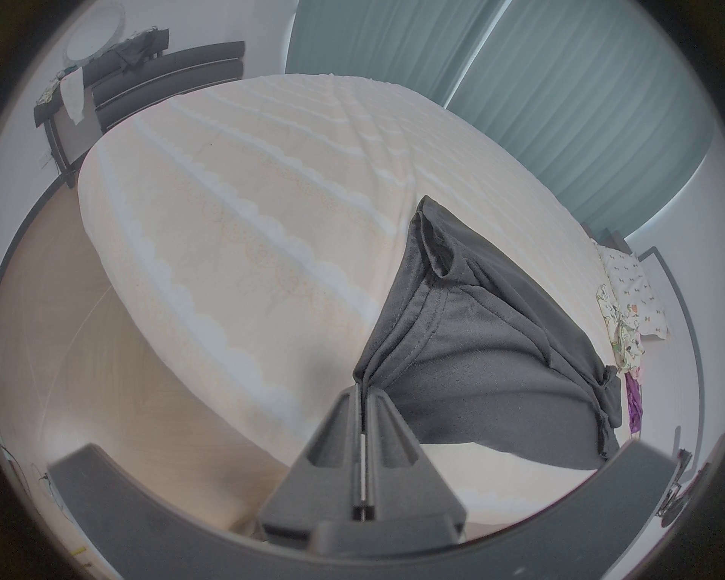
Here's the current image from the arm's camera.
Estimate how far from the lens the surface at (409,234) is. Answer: roughly 6.6 inches
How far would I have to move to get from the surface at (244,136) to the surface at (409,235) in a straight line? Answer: roughly 9.1 inches
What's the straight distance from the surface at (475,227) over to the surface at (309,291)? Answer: roughly 8.7 inches
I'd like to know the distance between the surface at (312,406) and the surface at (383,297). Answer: roughly 3.1 inches
